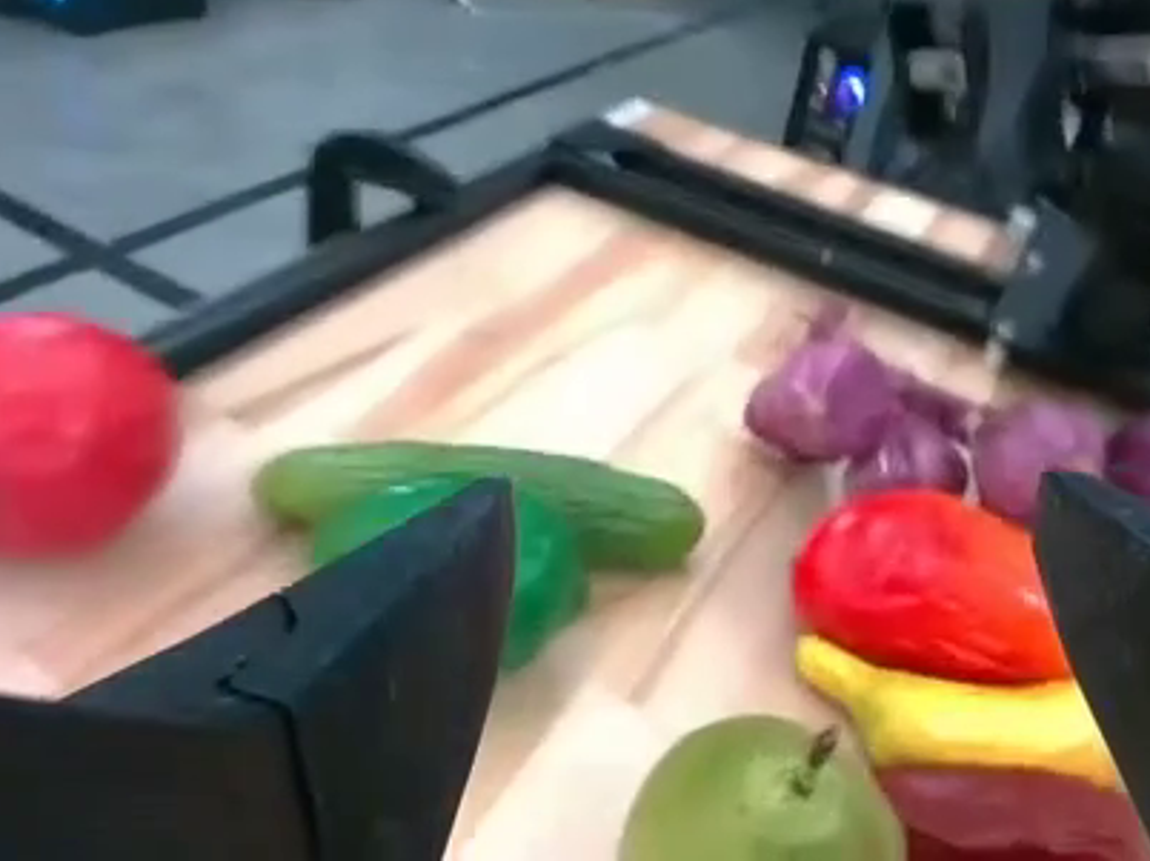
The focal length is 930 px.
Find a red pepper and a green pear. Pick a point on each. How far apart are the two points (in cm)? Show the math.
Red pepper: at (919, 587), depth ≈ 31.4 cm
Green pear: at (753, 793), depth ≈ 21.5 cm
Gap across the image ≈ 6.7 cm
Depth gap = 31.4 − 21.5 = 9.9 cm
Distance = √(gap across the image² + depth gap²) = √(6.7² + 9.9²) = 12.0 cm
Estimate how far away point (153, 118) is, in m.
2.460
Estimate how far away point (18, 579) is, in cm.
30.7
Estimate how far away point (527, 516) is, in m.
0.296
